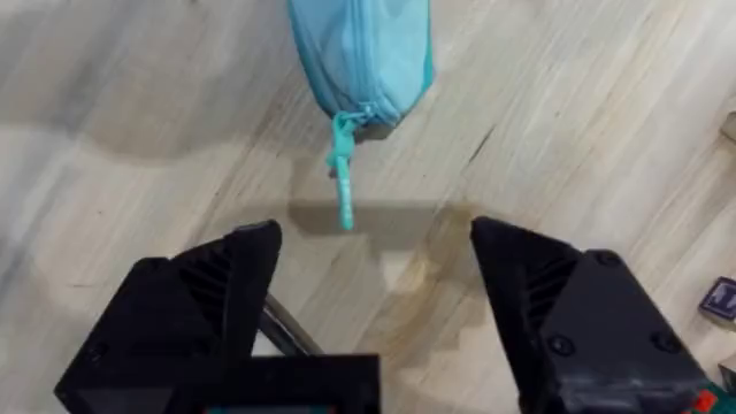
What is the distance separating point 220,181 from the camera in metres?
0.280

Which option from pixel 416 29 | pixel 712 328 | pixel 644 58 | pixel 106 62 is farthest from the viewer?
pixel 712 328

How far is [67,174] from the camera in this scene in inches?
10.71

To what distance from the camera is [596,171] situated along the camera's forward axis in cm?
30.0

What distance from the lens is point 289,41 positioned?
0.902 ft

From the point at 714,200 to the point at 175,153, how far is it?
1.261ft

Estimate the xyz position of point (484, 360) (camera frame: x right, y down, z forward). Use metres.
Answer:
(0.081, 0.117, 0.308)

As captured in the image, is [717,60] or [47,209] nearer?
[47,209]

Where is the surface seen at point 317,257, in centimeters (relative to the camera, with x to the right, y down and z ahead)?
(-3.8, 3.9, 29.0)

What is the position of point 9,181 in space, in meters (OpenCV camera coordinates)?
(-0.233, -0.013, 0.270)

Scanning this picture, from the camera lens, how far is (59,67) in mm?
266

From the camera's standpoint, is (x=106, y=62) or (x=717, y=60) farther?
(x=717, y=60)

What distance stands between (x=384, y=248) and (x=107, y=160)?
19.1 centimetres

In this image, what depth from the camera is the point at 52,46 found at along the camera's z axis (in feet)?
0.867

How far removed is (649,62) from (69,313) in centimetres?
43.3

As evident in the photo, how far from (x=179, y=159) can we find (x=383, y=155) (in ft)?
0.441

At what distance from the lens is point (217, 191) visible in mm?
281

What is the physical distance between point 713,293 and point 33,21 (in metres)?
0.501

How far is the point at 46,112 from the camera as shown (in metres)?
0.268

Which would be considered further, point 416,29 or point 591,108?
point 591,108

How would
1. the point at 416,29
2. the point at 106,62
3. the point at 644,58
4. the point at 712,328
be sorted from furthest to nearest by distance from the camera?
the point at 712,328
the point at 644,58
the point at 106,62
the point at 416,29

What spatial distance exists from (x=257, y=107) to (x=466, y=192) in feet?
0.502

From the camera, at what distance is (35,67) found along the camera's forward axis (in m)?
0.265
